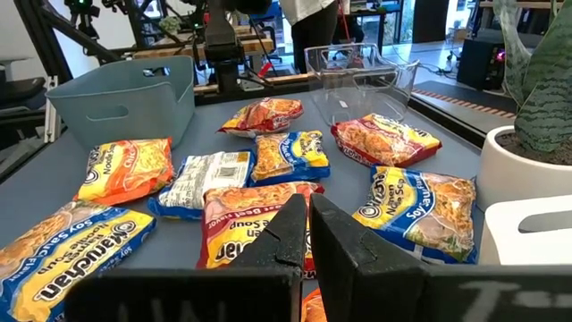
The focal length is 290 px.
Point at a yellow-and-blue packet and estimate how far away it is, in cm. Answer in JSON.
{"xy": [290, 156], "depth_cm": 36.9}
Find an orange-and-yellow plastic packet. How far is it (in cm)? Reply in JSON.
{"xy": [130, 165], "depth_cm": 37.0}
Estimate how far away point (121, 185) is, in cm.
35.3
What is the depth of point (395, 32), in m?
4.48
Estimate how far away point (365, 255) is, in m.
0.06
